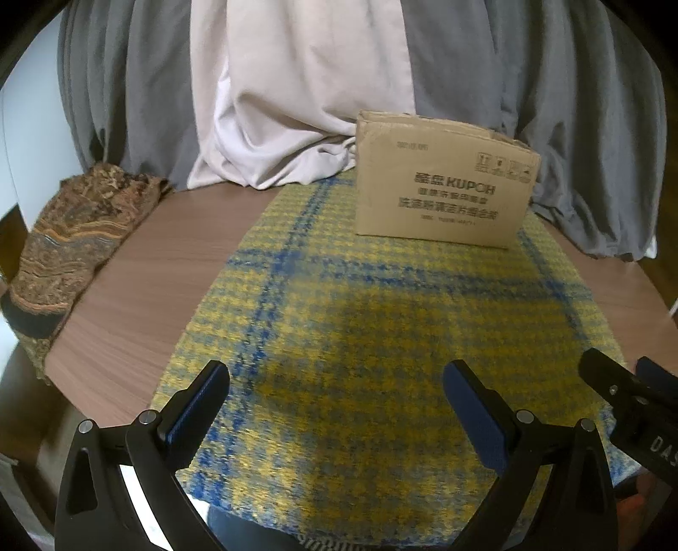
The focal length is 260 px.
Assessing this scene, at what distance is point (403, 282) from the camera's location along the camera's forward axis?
0.902 ft

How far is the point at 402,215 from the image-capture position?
310 millimetres

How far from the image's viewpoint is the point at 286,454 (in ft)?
0.501

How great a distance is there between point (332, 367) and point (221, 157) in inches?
19.59

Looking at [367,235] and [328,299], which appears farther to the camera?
[367,235]

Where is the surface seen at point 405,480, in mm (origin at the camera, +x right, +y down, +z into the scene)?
(46, 130, 136)

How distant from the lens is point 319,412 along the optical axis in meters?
0.176

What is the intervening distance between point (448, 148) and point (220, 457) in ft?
1.178

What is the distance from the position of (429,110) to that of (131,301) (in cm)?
65.2

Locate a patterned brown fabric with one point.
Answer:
(72, 246)

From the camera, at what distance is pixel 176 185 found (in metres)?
0.563

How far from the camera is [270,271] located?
292mm

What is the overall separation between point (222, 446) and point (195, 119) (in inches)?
25.47

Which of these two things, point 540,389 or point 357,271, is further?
point 357,271

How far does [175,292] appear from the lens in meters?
0.279

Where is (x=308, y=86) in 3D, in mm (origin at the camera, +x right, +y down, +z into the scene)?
(-54, -397, 400)

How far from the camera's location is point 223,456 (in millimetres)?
147

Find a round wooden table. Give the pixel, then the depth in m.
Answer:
(161, 271), 0.311 m

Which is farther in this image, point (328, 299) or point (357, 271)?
point (357, 271)

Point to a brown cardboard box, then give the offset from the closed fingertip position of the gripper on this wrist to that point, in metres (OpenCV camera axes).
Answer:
(441, 182), offset (0.123, -0.158, 0.141)
